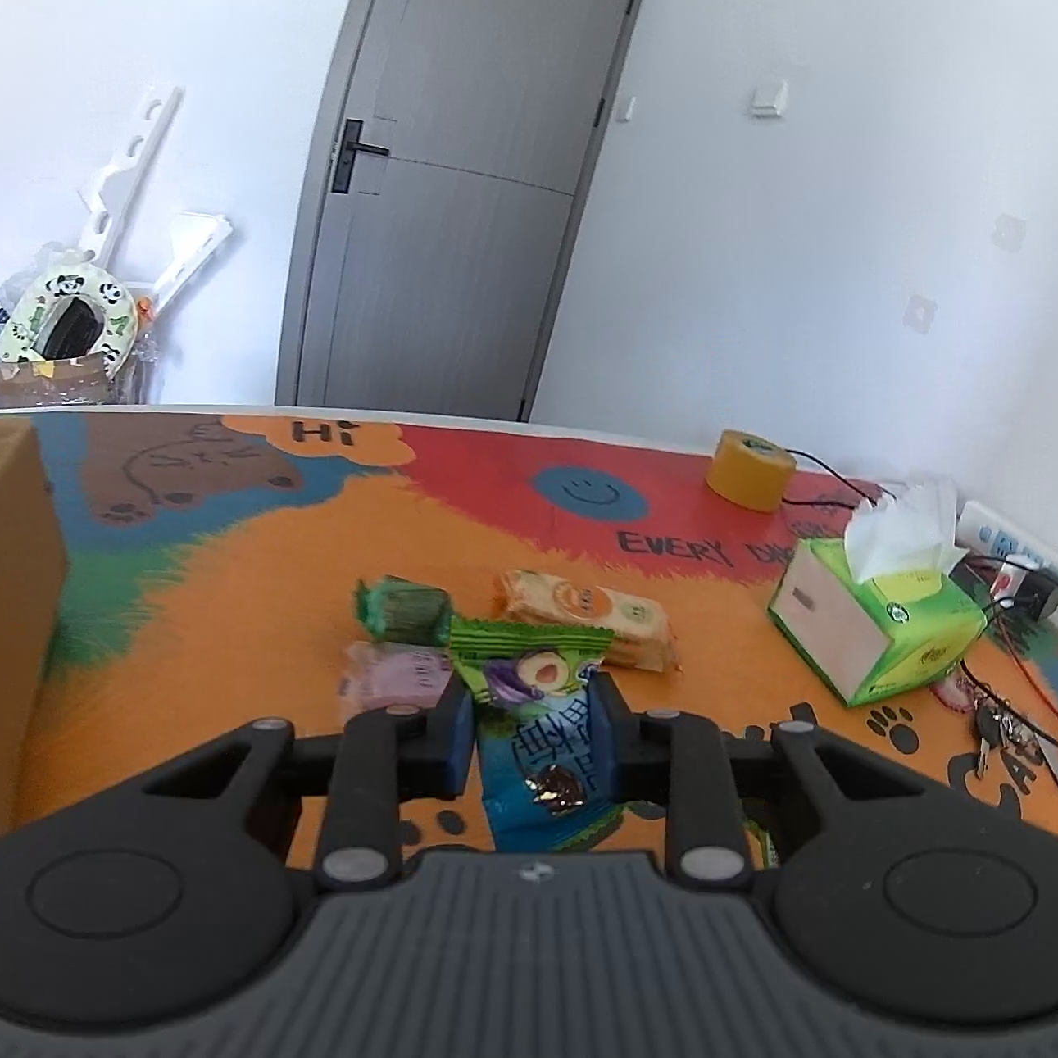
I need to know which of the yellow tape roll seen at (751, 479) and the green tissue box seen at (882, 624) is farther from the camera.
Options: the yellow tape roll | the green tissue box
the yellow tape roll
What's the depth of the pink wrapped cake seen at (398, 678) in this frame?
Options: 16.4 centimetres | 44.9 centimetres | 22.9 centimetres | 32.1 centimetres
22.9 centimetres
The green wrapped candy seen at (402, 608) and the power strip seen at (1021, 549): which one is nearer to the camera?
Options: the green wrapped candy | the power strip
the green wrapped candy
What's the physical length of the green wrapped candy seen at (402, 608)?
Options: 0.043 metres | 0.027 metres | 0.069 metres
0.043 metres
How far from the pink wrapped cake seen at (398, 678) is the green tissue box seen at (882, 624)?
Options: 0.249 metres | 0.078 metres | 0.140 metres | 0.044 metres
0.249 metres
